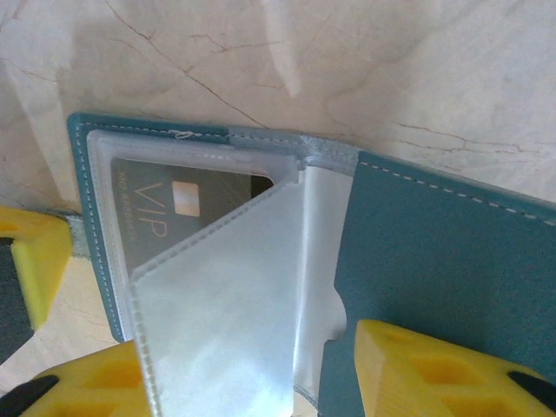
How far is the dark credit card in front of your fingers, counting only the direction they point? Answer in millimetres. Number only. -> 33
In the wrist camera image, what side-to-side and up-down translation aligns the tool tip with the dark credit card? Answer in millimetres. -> left 30, up 25
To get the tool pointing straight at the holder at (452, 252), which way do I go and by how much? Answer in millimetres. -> right 40, up 29
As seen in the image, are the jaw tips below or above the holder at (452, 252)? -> below
